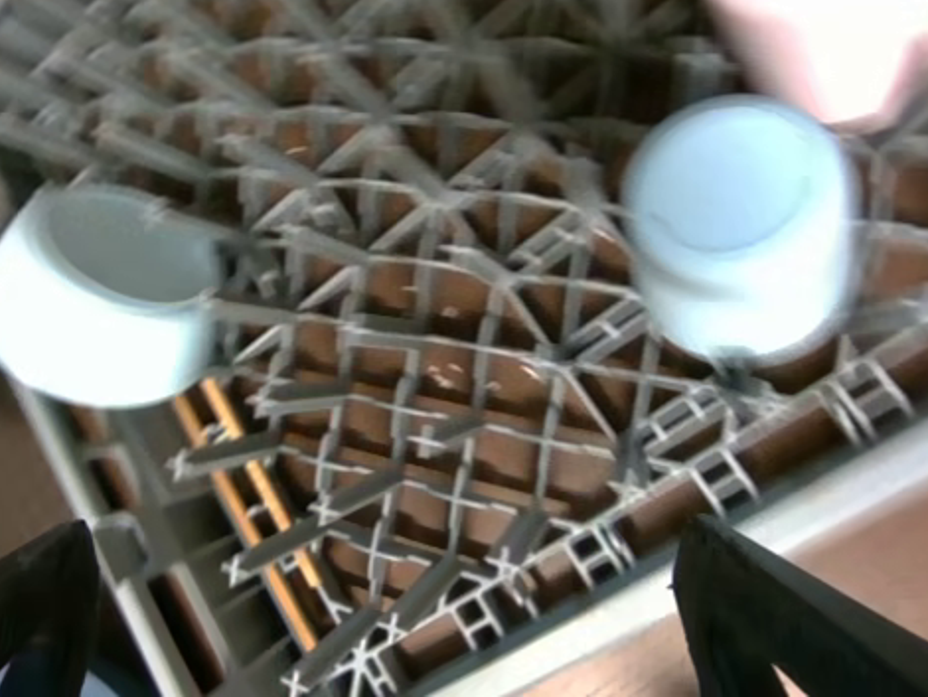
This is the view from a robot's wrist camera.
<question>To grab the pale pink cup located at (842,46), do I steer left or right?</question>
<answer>Right</answer>
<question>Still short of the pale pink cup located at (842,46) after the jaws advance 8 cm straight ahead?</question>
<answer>Yes</answer>
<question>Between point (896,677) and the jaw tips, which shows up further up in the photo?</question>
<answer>The jaw tips</answer>
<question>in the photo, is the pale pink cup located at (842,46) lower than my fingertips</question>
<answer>No</answer>
